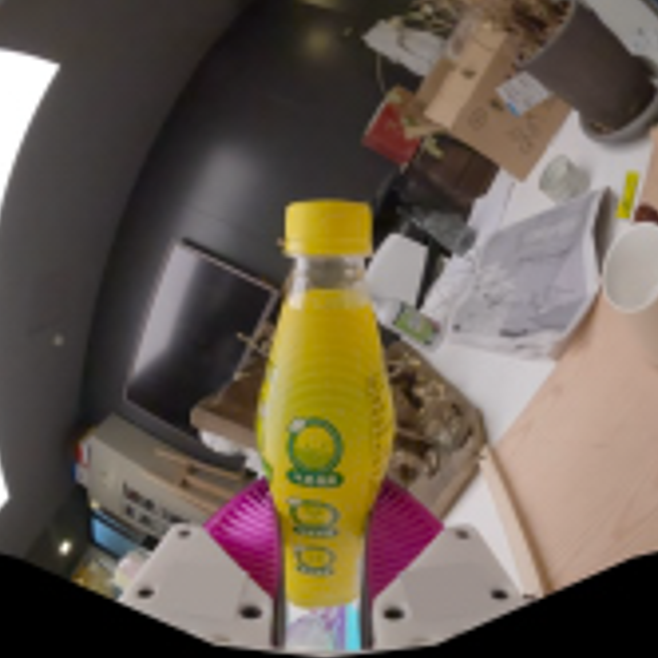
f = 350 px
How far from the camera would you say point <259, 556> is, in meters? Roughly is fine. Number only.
0.08
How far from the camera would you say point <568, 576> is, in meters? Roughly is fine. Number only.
0.18
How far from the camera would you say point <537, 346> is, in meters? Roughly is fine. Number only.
0.39
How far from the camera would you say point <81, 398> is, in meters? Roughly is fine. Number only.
2.88
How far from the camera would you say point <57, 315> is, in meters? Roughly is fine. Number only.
2.07
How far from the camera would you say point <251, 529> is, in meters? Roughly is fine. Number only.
0.10
